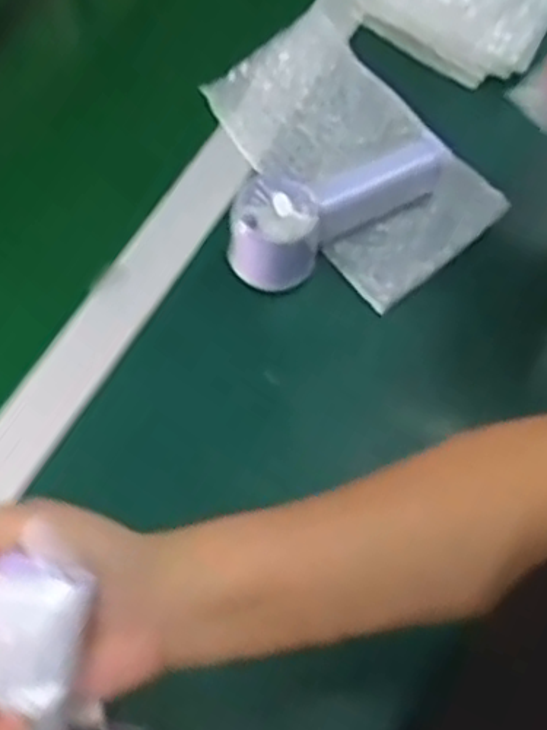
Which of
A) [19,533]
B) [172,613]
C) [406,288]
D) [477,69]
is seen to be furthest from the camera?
[477,69]

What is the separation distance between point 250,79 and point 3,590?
455 mm

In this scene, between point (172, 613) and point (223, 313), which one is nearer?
point (172, 613)

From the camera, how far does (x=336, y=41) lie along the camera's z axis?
66.5 centimetres

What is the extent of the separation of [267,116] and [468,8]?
0.168 metres

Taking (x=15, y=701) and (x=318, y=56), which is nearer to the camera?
(x=15, y=701)

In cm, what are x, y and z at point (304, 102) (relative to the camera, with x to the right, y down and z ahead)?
(2.2, -18.7, 65.3)

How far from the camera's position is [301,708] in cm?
50.5

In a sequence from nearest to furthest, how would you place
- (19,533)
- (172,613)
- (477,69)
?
(19,533) → (172,613) → (477,69)

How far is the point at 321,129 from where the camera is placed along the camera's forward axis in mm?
650

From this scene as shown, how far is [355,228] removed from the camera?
630mm

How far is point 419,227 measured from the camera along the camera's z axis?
2.095 feet

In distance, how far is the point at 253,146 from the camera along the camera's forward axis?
2.148ft

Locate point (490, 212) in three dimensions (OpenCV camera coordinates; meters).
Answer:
(0.148, -0.104, 0.626)

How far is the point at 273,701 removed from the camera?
508 millimetres

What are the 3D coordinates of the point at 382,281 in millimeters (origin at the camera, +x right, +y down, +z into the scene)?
(72, -56, 612)

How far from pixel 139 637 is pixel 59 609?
0.043 metres

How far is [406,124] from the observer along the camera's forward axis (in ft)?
2.175

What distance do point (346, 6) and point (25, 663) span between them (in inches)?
21.72

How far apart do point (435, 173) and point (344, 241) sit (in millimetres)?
85

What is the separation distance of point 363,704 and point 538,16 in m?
0.487

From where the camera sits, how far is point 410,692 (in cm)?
49.7

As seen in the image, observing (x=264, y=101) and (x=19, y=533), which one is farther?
(x=264, y=101)
